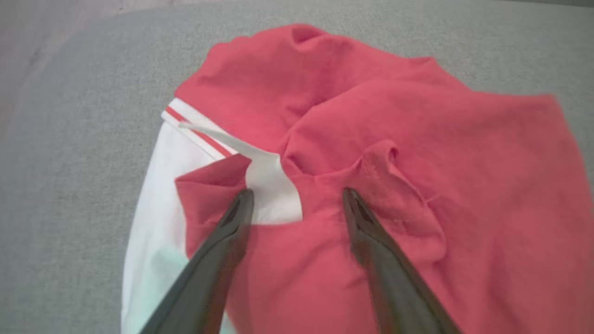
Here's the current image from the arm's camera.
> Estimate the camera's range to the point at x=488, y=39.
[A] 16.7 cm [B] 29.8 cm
[A]
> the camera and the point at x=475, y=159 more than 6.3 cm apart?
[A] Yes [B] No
[A]
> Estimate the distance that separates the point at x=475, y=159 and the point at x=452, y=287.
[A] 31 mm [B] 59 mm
[B]
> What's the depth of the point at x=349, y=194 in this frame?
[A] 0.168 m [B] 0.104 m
[B]
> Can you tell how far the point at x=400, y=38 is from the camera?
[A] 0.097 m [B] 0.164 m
[B]
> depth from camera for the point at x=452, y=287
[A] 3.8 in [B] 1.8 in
[A]
